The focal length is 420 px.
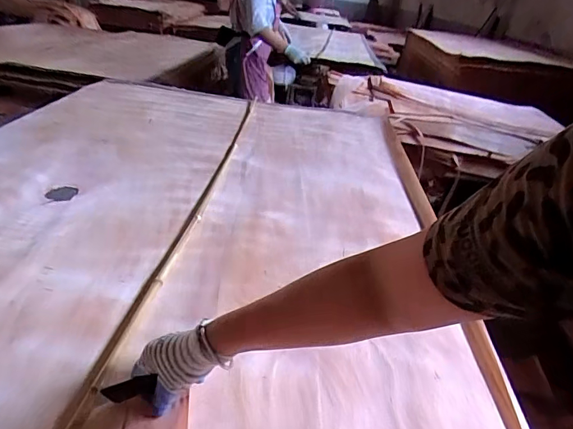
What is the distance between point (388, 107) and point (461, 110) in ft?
1.32

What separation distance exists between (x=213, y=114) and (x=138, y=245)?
35.85 inches

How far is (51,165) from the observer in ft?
3.48

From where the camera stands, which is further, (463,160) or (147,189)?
(463,160)

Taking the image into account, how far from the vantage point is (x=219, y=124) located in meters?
1.53

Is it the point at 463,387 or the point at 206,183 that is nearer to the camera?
the point at 463,387

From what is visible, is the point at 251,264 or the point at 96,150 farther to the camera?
the point at 96,150

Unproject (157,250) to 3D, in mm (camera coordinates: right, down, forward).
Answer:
(-247, 69, 815)

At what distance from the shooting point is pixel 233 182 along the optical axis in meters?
1.12

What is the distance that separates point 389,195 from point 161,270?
67.5cm

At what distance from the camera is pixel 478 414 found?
1.991 feet

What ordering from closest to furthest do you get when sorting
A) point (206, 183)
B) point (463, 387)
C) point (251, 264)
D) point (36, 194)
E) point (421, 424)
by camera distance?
point (421, 424), point (463, 387), point (251, 264), point (36, 194), point (206, 183)

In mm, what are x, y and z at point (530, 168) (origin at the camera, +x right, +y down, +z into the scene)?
(146, -28, 251)

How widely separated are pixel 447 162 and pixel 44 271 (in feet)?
6.62

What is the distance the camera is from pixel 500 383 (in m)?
0.65

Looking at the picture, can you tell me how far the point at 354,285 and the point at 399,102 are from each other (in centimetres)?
201.0

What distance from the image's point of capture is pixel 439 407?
59.4cm

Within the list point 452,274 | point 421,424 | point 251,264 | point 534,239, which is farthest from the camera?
point 251,264

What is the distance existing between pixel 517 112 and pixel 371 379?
2162 millimetres

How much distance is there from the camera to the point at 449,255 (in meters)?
0.30

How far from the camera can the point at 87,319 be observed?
25.27 inches

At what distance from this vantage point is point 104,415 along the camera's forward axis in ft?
1.61

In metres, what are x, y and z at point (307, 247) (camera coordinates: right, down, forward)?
(0.042, 0.067, 0.866)
